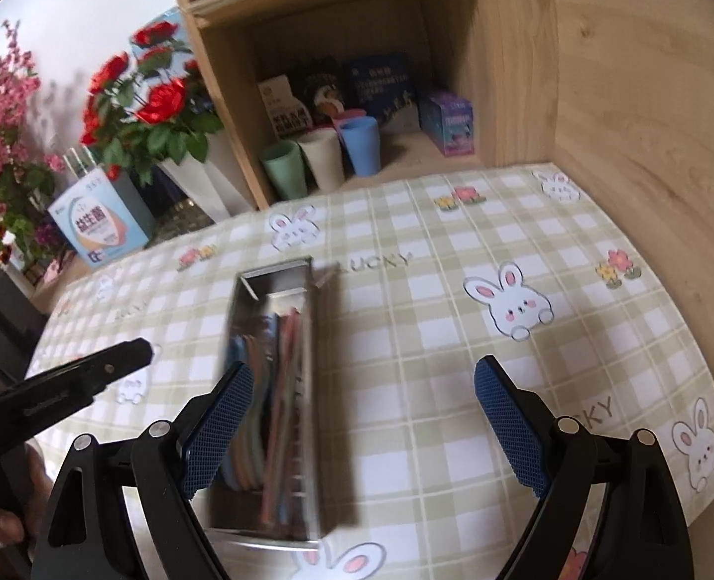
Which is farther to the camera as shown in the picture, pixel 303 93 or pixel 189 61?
pixel 303 93

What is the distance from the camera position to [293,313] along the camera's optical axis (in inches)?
13.51

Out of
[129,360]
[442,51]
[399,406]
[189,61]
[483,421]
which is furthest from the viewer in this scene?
[442,51]

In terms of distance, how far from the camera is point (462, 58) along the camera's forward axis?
43.4 cm

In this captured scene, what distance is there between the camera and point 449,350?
274 millimetres

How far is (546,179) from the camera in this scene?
16.69 inches

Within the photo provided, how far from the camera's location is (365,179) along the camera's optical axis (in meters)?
0.558

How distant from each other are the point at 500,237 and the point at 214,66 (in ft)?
1.534

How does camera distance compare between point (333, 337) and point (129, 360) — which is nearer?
point (129, 360)

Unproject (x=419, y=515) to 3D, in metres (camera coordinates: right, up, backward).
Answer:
(0.047, -0.170, -0.182)

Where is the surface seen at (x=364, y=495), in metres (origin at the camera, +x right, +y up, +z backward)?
(0.006, -0.161, -0.202)

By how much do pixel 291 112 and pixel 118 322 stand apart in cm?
53.3

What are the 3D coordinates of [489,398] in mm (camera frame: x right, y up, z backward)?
(48, -39, -99)

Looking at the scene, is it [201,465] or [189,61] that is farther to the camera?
[189,61]

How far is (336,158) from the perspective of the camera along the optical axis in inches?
20.53

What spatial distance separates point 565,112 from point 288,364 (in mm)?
566

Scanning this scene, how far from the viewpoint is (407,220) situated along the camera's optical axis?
1.359 feet

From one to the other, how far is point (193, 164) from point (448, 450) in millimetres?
525

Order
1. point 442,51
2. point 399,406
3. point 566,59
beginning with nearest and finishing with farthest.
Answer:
point 399,406, point 566,59, point 442,51

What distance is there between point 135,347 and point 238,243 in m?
0.334

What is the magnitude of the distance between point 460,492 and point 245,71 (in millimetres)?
689

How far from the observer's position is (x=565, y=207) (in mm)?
371

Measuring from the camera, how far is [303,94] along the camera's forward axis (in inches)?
21.27
